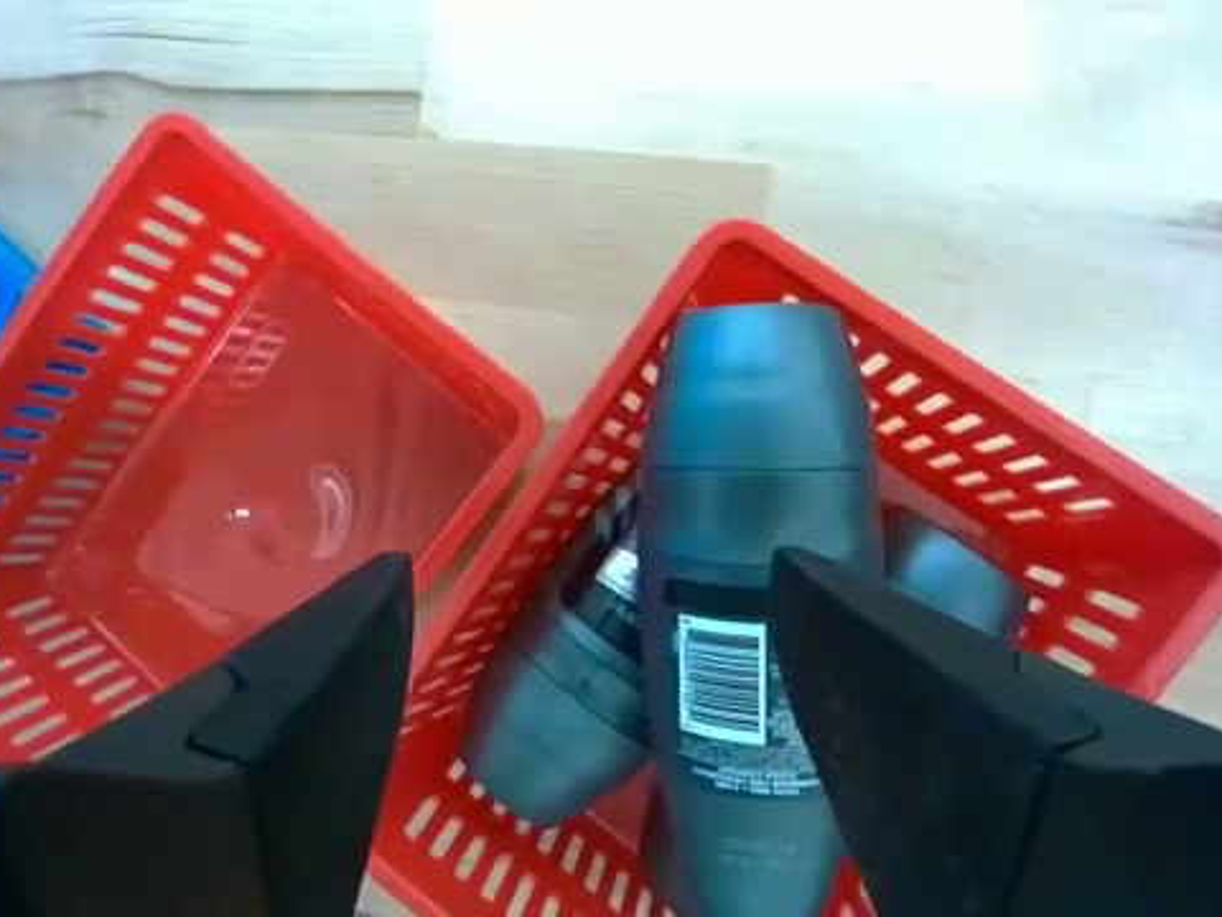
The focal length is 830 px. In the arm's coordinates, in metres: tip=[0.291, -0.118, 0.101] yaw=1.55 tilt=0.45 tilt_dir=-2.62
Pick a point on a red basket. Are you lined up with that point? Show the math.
Red basket: pixel (1134, 551)
Going straight down, the gripper lands at: (647, 565)
Gap right in the picture: about 0.092 m
Gap up in the picture: about 0.002 m
Picture right, in the arm's axes = (cos(yaw), sin(yaw)) = (cos(1.55), sin(1.55)) = (0.021, 1.000)
Picture up, in the arm's axes = (-sin(yaw), cos(yaw)) = (-1.000, 0.021)
Move = gap right * picture right + gap up * picture up = 0.092 * (0.021, 1.000) + 0.002 * (-1.000, 0.021) = (0.000, 0.092) m
Target = tip + move = (0.291, -0.118) + (0.000, 0.092) = (0.291, -0.026) m
Length of the move = sqrt(0.000^2 + 0.092^2) = 0.092 m
Lined up (within 0.02 m)? 0.092 >= 0.02, so no
